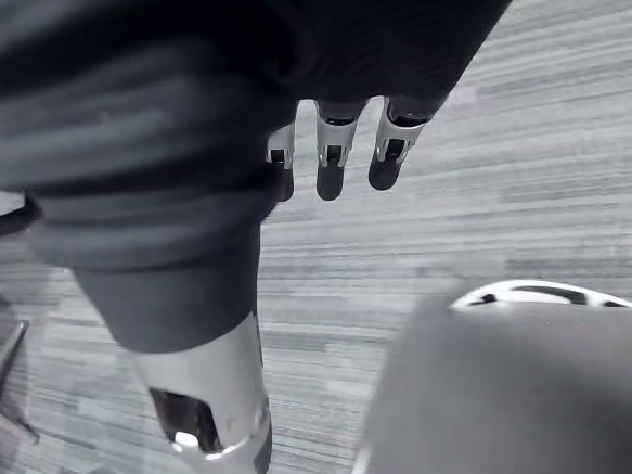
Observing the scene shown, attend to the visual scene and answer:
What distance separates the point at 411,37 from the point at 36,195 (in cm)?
6.4

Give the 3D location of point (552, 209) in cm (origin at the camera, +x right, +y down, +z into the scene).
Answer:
(36.2, -4.1, 52.5)

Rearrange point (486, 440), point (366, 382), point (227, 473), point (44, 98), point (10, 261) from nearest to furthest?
point (44, 98) → point (227, 473) → point (486, 440) → point (366, 382) → point (10, 261)

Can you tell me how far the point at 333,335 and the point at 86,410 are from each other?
26.16 inches

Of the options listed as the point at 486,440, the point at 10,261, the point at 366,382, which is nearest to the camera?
the point at 486,440

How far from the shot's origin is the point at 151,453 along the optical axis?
65.9 centimetres

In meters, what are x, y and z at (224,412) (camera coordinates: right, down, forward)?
(-0.017, 0.032, 0.058)

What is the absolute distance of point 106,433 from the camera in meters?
0.72

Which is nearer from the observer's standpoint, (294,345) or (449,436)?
(449,436)

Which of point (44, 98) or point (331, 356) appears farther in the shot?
point (331, 356)

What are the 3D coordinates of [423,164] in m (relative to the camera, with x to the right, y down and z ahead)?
(0.195, -0.132, 0.616)

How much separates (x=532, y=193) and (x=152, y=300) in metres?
0.62

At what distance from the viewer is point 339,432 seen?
1.777ft

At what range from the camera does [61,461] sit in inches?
29.22

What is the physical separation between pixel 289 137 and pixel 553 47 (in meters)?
0.69

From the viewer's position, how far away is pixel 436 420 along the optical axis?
20.4 cm

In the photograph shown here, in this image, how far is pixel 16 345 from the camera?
35.83 inches

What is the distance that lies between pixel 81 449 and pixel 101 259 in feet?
3.29

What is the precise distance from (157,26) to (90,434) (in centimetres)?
100.0

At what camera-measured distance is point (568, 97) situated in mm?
561

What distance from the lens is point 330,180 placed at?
0.18m

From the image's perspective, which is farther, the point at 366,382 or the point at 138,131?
the point at 366,382

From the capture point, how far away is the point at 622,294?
0.47 m
